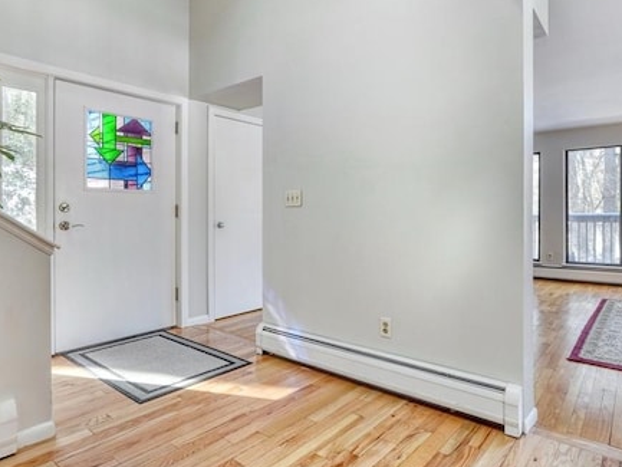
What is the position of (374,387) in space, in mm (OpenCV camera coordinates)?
(368, 862, 2345)

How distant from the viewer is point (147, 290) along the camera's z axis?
3506mm

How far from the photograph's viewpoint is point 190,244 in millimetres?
3632

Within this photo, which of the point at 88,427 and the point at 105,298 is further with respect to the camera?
the point at 105,298

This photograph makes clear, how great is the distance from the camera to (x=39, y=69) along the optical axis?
9.41 ft

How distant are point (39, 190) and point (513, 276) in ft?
9.90

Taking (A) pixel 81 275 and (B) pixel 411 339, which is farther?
(A) pixel 81 275

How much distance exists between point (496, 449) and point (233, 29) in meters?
3.23

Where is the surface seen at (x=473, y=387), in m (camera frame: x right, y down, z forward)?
(0.78, 0.73, 1.93)

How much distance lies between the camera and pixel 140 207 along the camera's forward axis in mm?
3425

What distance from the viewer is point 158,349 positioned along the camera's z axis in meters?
3.10

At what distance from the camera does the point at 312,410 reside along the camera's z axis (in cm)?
214

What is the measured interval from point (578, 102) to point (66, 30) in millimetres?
4611

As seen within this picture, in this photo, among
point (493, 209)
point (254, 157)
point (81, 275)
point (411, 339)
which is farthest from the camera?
point (254, 157)

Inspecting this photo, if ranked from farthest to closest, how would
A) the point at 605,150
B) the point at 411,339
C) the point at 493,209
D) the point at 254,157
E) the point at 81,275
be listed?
the point at 605,150
the point at 254,157
the point at 81,275
the point at 411,339
the point at 493,209

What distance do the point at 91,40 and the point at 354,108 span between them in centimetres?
210

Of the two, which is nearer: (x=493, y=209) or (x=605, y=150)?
(x=493, y=209)

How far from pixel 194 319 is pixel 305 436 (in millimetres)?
2053

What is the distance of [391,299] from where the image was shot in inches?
89.9

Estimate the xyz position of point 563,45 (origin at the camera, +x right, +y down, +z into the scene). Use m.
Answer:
(1.82, -1.35, 2.66)

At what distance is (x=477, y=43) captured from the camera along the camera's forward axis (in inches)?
72.0

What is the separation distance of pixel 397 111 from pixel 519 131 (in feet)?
2.26

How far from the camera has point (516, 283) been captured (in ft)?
5.85
